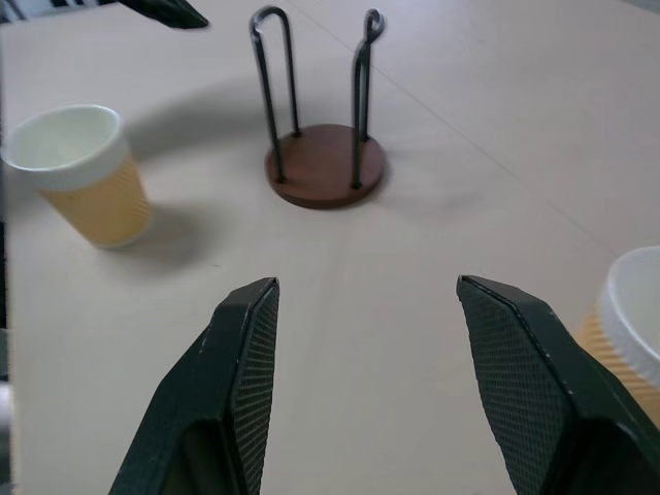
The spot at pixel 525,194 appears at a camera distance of 33.9 centimetres.
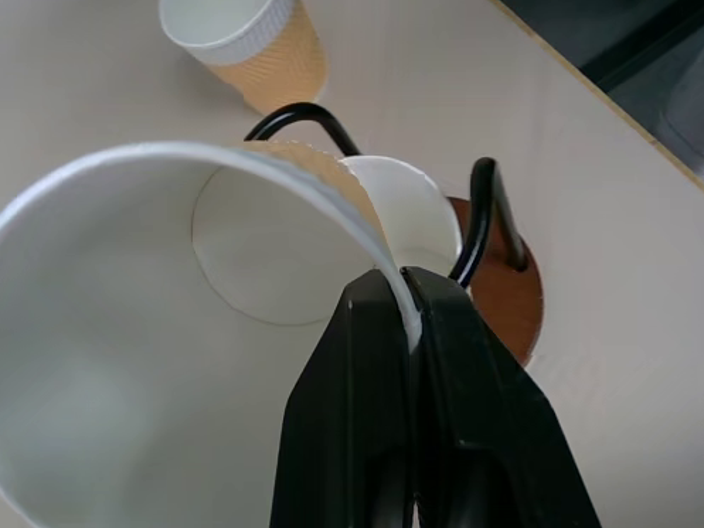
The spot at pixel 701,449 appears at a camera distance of 21.6 centimetres.
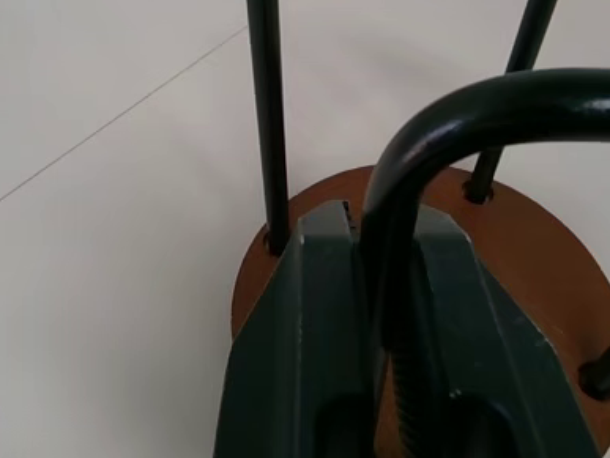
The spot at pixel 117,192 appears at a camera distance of 22.3 centimetres.
